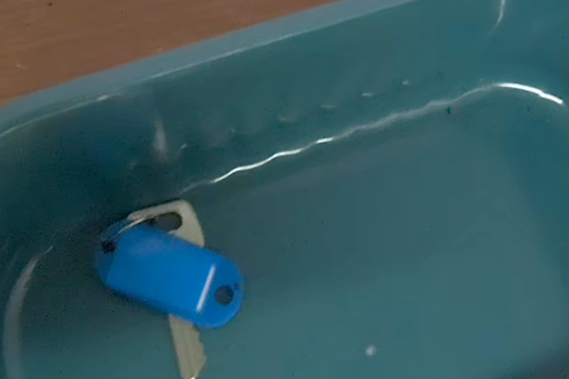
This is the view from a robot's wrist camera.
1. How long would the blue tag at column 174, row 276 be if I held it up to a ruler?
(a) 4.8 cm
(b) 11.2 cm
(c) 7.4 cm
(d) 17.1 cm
a
